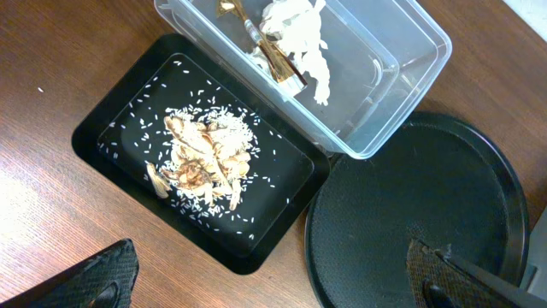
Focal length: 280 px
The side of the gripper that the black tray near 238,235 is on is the left.
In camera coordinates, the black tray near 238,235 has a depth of 37.7 centimetres.
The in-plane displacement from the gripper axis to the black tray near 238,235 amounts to 4.9 centimetres to the left and 19.2 centimetres down.
